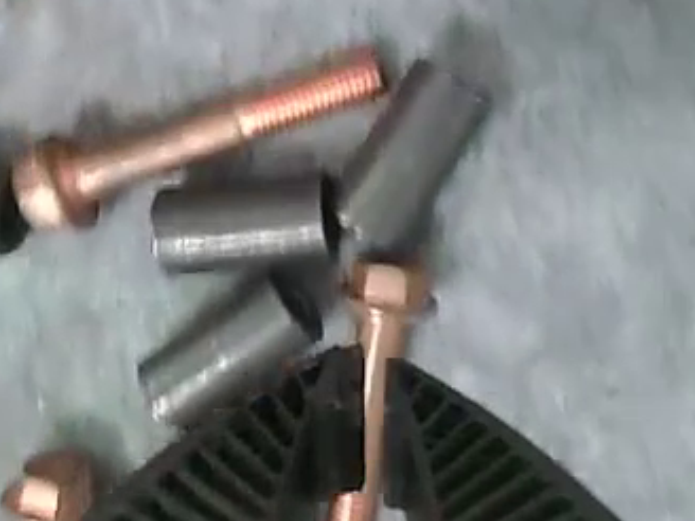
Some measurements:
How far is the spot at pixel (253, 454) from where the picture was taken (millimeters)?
110
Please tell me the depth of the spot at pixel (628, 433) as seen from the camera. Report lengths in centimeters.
19.5
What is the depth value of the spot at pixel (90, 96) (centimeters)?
20.4
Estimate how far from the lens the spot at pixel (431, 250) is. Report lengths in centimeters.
19.7
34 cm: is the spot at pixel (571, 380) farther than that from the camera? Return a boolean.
False
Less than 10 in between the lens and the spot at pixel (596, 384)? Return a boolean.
True
